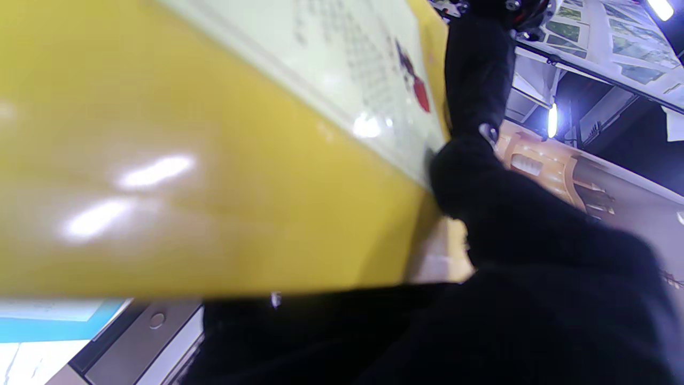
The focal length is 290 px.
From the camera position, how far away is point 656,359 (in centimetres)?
3.9

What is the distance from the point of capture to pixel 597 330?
4.3cm
